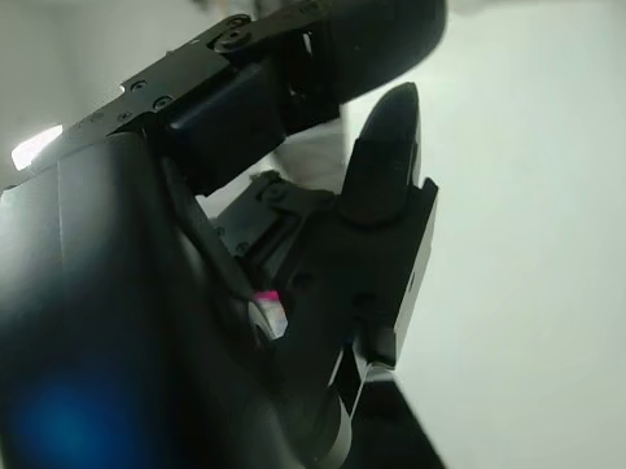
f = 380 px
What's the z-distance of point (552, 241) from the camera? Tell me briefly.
Estimated at 0.315 meters.

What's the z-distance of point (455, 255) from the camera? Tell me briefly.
Estimated at 0.454 meters.

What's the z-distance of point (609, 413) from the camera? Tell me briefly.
Estimated at 0.295 meters.

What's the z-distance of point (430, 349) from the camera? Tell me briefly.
Estimated at 0.569 meters.

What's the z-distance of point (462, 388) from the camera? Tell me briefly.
Estimated at 0.504 meters.

